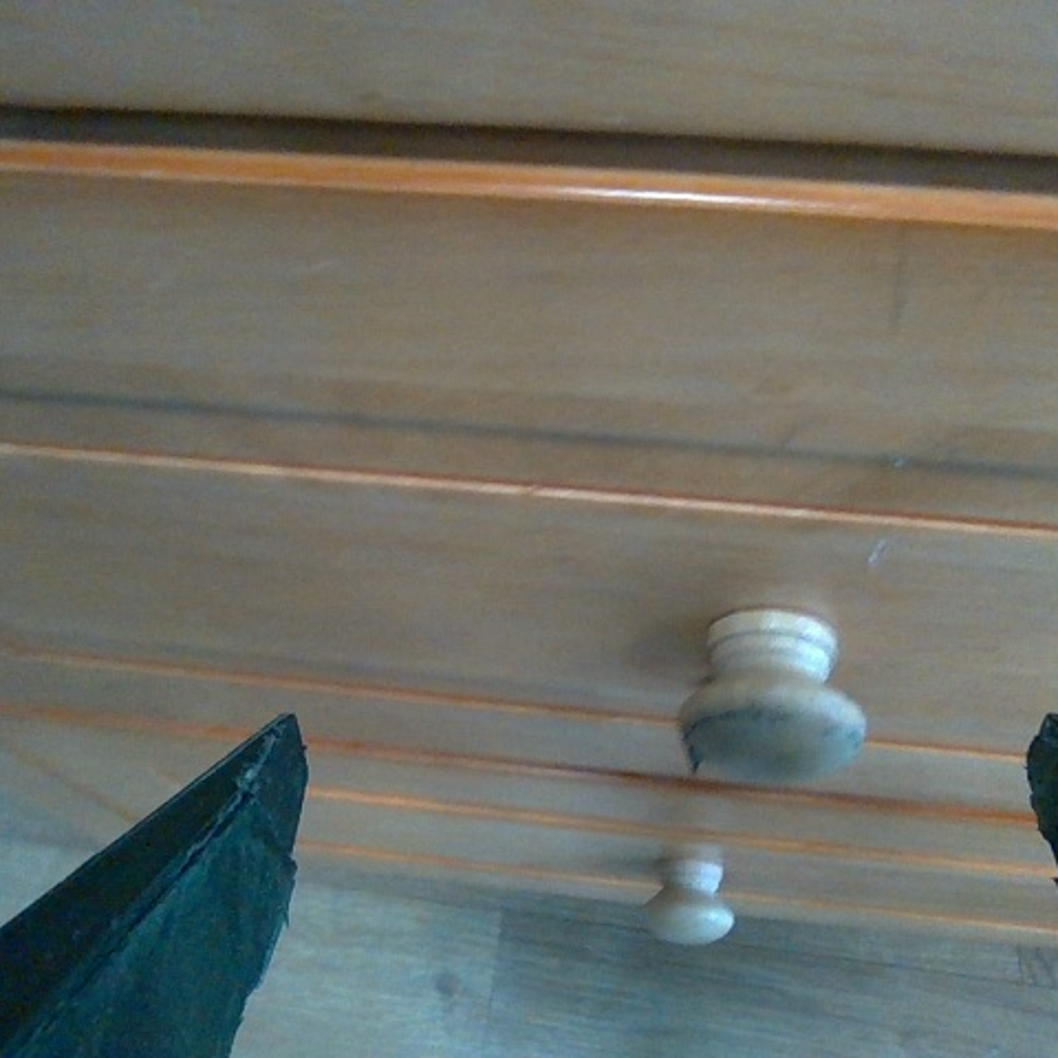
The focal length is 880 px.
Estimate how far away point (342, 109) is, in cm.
6.8
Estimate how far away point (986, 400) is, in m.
0.082
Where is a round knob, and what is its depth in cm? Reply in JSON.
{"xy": [688, 913], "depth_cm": 25.0}
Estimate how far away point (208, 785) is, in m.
0.085
